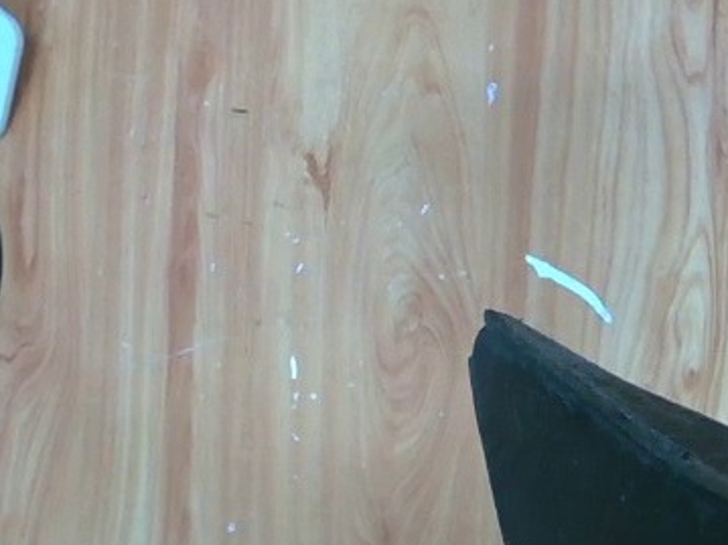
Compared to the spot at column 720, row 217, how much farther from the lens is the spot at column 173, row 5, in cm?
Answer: 8.6
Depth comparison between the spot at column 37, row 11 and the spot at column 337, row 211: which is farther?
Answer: spot at column 37, row 11
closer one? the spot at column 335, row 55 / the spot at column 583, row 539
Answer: spot at column 583, row 539
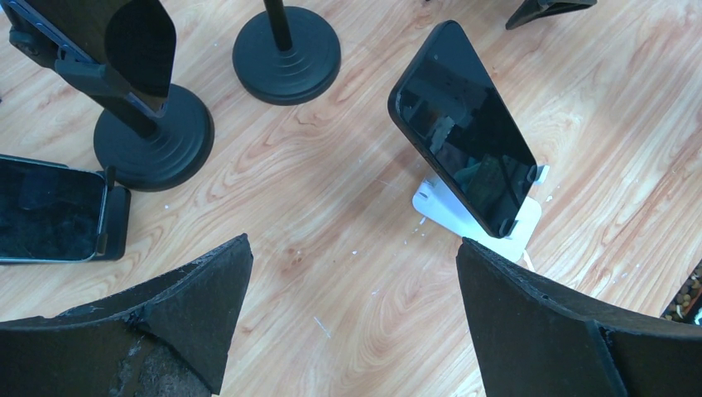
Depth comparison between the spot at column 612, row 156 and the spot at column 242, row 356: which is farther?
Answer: spot at column 612, row 156
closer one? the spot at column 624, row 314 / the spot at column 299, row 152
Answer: spot at column 624, row 314
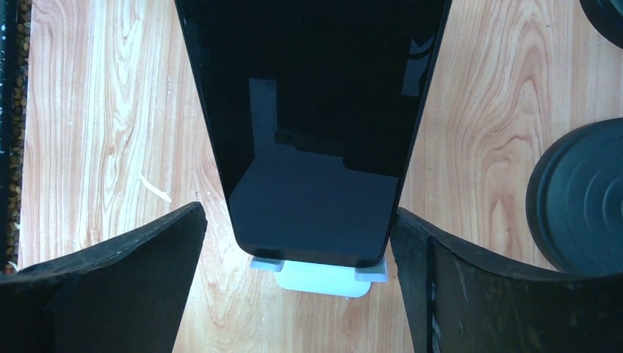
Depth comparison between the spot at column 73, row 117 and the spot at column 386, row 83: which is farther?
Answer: spot at column 73, row 117
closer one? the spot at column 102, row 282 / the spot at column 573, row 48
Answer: spot at column 102, row 282
